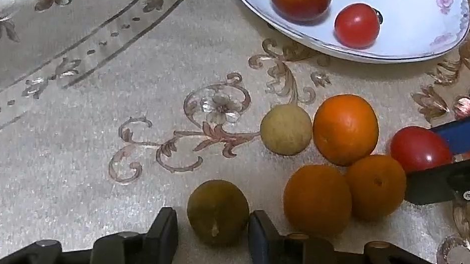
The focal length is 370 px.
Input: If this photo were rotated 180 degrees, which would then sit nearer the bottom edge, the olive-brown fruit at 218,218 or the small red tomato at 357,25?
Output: the small red tomato
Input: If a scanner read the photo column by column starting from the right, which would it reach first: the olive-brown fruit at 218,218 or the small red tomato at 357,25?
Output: the small red tomato
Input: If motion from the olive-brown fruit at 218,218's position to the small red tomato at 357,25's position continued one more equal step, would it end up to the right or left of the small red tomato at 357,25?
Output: right
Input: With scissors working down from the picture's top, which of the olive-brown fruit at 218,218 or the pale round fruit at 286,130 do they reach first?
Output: the pale round fruit
